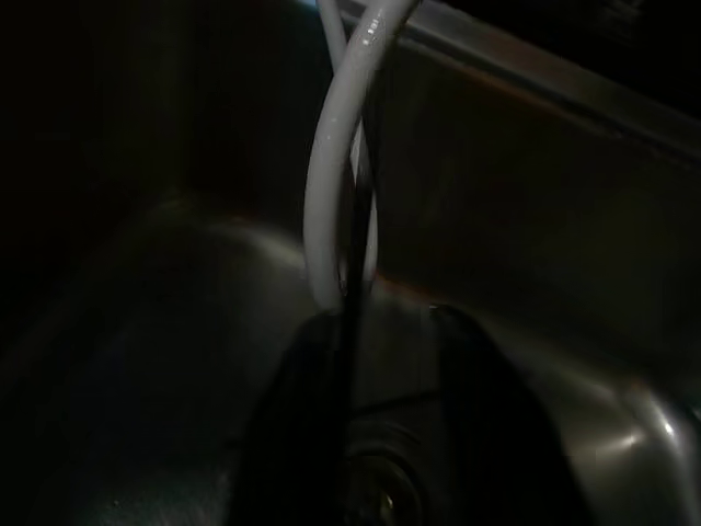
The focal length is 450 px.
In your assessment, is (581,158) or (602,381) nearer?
(581,158)

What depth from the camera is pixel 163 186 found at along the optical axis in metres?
0.32

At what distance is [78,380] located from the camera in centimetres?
26.7

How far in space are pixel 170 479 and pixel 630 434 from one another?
0.33m

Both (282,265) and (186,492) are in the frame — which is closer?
(186,492)

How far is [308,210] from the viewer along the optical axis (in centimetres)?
10.4

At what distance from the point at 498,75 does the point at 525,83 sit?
0.01 m

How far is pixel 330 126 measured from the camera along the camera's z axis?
0.320 feet

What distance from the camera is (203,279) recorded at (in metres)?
0.32

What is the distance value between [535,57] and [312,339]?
0.23 metres

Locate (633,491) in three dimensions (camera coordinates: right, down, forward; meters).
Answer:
(0.211, 0.174, 0.330)

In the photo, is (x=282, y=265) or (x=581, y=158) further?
(x=282, y=265)

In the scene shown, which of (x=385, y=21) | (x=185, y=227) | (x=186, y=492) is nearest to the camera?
(x=385, y=21)

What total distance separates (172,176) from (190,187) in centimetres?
1.4

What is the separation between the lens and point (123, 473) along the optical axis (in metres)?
0.25

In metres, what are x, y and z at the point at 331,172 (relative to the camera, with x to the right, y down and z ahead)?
(-0.004, -0.019, 0.100)

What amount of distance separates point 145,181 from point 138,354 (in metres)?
0.12

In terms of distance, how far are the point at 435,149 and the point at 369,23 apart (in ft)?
0.61

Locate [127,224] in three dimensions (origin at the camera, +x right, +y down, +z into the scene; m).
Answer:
(-0.156, -0.024, 0.310)

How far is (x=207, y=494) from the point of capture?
0.26 meters

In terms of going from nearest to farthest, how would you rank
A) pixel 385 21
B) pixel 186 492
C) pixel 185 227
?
pixel 385 21 → pixel 186 492 → pixel 185 227

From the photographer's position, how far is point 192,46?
0.858 ft

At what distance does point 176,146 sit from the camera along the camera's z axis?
1.010ft
